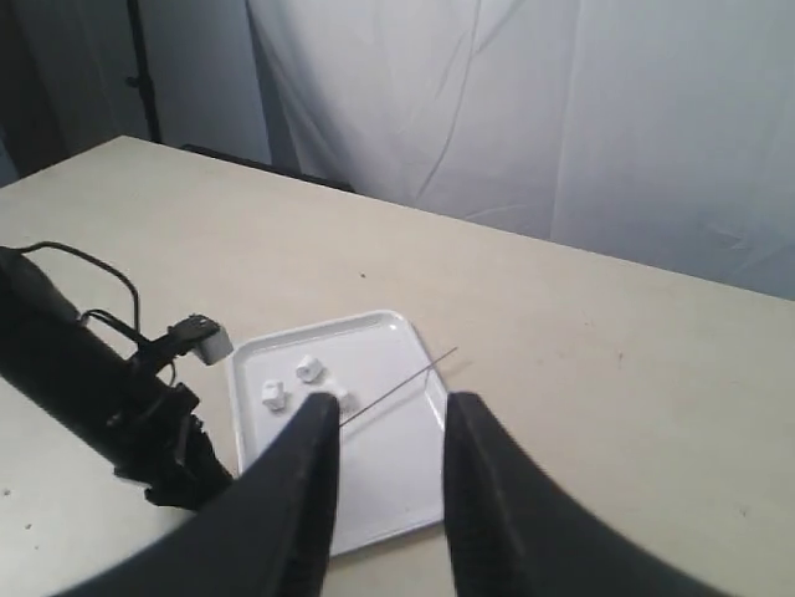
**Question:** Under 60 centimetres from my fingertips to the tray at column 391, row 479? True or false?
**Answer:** True.

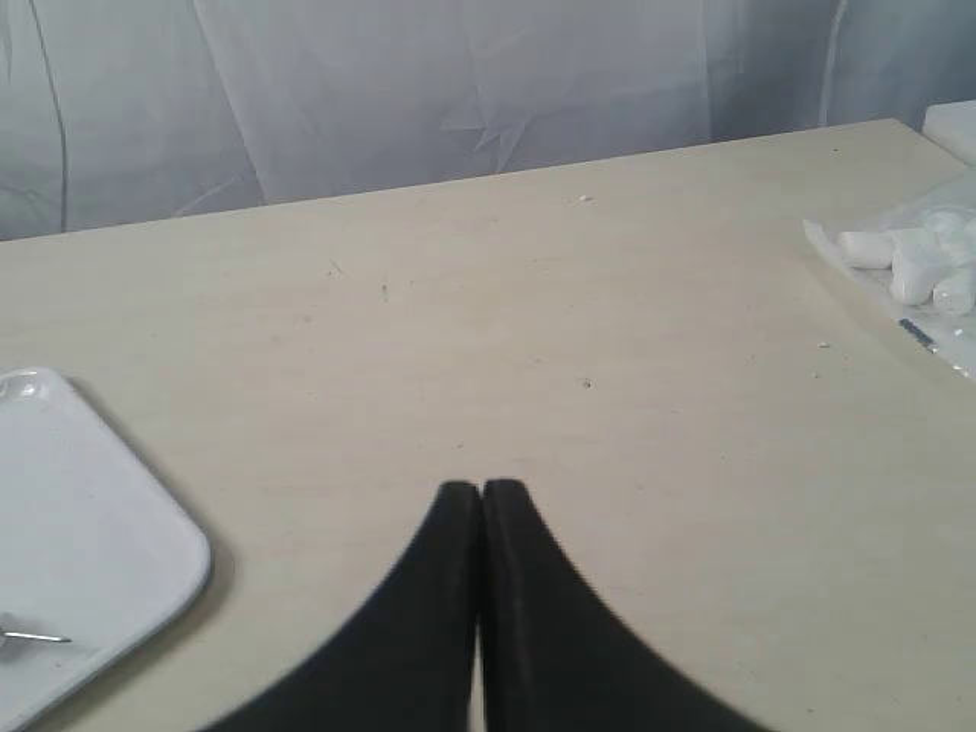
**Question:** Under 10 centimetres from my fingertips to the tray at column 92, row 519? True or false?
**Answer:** False.

